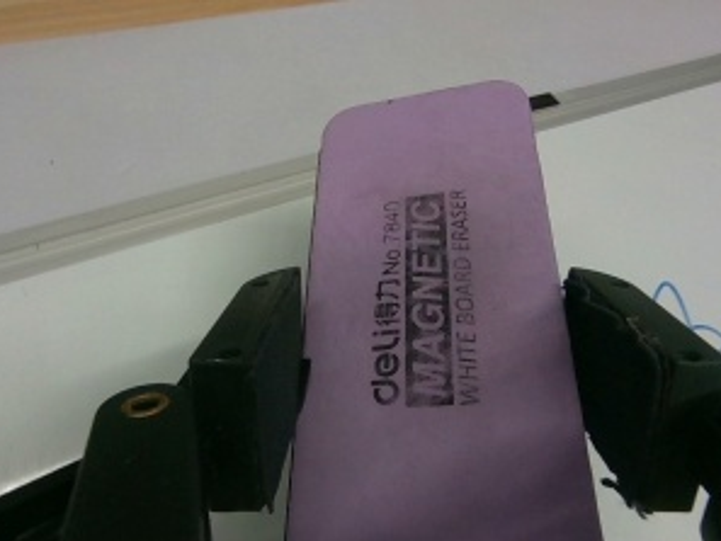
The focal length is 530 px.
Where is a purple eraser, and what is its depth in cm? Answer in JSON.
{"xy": [443, 491], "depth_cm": 7.7}
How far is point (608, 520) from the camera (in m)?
0.141
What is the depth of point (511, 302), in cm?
9.0
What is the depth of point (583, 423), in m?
0.086
